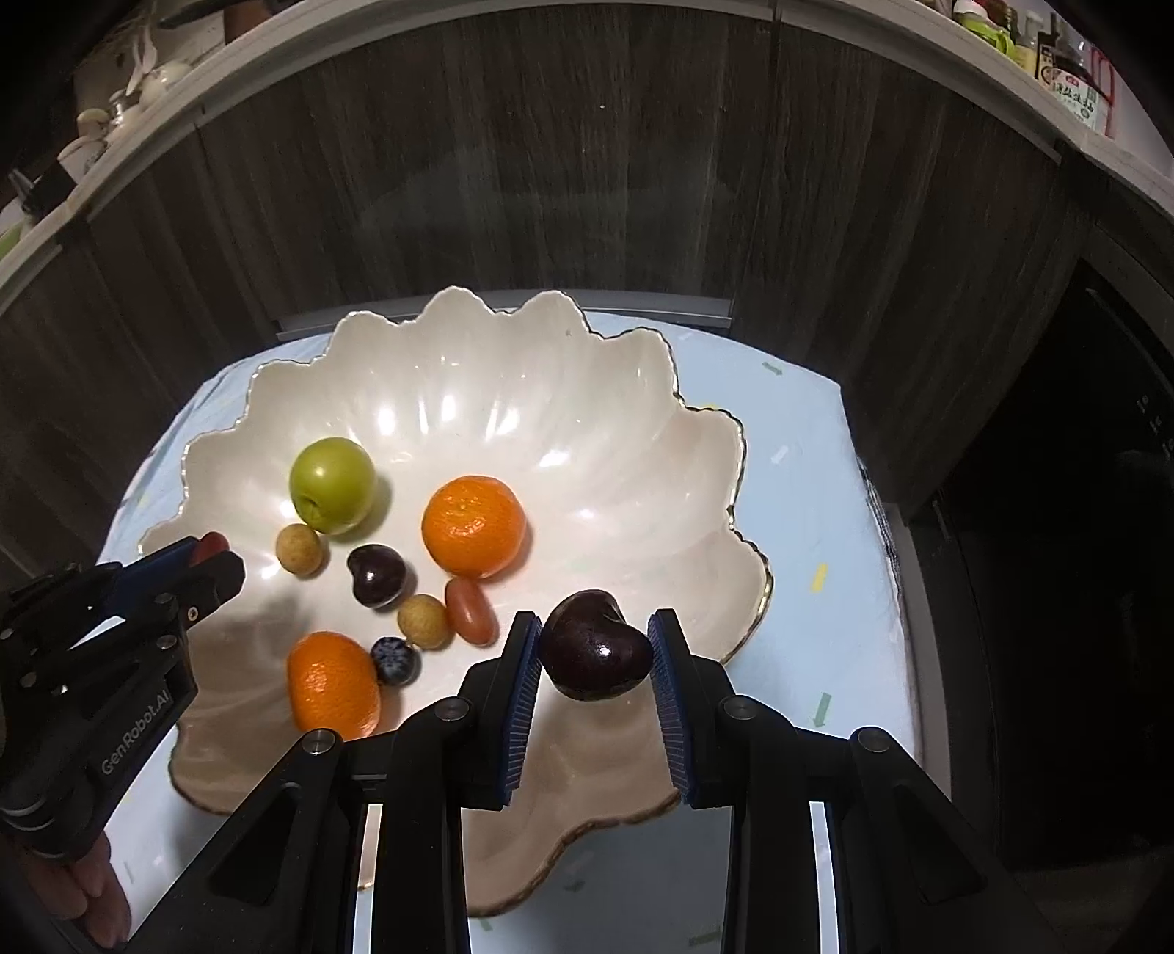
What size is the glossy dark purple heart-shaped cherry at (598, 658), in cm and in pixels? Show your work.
Physical span ~ 2.8 cm
Edges: (555, 607), (626, 691)
Apparent span = sqrt((626 - 555)**2 + (691 - 607)**2) = 110 px
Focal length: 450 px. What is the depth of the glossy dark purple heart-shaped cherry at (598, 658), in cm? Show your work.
Distance from the camera = focal length * physical span / apparent span = 450 * 2.8 / 110 = 11.5 cm
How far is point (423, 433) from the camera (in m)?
0.245
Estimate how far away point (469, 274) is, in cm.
42.8
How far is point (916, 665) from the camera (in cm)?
58.9
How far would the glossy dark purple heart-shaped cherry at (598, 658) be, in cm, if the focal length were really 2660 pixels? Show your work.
Distance from the camera = focal length * physical span / apparent span = 2660 * 2.8 / 110 = 67.7 cm
